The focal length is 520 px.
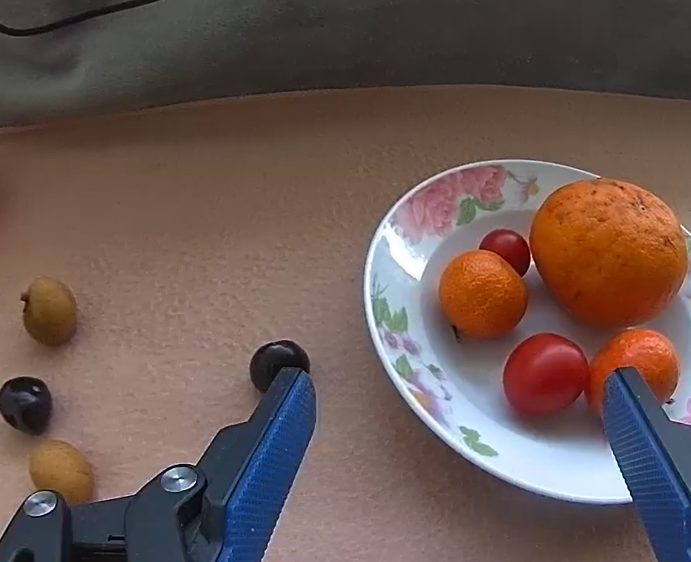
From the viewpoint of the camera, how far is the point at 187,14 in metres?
0.25

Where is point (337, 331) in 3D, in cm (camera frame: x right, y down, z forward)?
(-0.4, 2.1, 22.0)

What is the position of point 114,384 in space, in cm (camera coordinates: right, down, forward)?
(-9.9, 4.4, 19.9)

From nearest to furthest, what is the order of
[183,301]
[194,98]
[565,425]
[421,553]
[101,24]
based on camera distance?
[421,553], [565,425], [183,301], [101,24], [194,98]

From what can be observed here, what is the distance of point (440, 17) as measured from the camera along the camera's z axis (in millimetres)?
271

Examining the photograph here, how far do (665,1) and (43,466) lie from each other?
44.4 centimetres

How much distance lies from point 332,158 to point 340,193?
0.095 feet

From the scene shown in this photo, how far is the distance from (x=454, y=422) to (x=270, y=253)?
0.12 meters

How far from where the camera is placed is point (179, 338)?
0.21 metres

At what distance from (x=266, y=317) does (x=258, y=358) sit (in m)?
0.03

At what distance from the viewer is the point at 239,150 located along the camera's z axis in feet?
0.95

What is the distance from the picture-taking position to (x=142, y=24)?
0.25 metres

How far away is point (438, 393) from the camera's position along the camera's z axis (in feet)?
0.58

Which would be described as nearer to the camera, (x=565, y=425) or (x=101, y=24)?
(x=565, y=425)

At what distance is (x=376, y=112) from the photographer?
311 millimetres

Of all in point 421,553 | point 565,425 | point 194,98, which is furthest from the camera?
point 194,98

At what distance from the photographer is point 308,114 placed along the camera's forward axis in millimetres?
308

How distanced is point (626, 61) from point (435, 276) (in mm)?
255

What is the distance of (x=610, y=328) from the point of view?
20.3 cm

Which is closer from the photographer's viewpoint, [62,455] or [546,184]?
[62,455]

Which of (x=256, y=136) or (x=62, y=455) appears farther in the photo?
(x=256, y=136)

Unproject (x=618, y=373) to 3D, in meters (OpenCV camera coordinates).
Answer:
(0.060, 0.022, 0.102)

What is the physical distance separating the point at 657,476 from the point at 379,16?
26.7 cm
